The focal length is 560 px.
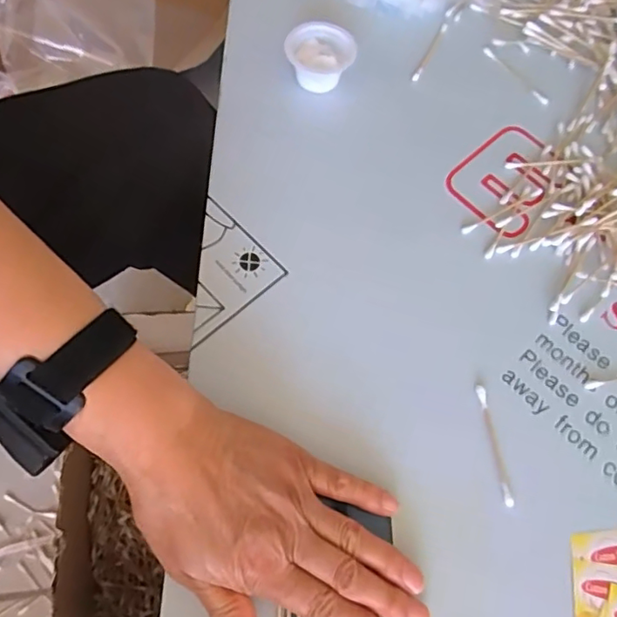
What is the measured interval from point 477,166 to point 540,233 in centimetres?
7.2

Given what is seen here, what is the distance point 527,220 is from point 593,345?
10.1 cm

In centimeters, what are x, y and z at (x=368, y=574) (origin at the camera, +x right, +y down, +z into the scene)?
(3.2, 14.1, 29.7)

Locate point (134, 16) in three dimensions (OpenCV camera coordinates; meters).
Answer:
(-0.279, -0.467, 0.897)

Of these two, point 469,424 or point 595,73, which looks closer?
point 469,424

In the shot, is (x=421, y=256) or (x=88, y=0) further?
(x=88, y=0)

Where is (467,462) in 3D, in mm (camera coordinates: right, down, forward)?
(96, 93, 337)

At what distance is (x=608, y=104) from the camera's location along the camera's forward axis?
45.1cm

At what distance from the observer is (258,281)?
1.238 ft

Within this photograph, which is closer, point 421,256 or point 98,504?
point 421,256

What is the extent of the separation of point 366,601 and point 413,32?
431mm

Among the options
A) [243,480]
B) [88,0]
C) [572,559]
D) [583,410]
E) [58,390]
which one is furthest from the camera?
[88,0]

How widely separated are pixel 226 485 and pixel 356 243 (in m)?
0.19

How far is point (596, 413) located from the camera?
1.167ft

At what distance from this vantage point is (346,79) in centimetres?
45.0

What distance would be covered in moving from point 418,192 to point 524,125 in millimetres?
111

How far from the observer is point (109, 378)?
0.27 meters

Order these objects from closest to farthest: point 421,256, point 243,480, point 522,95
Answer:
point 243,480, point 421,256, point 522,95

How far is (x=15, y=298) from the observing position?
24.9 cm

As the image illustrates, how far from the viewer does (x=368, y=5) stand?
0.48 metres

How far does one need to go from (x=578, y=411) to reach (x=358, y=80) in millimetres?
304

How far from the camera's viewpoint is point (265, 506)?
0.29 m

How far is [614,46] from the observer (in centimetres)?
47.1
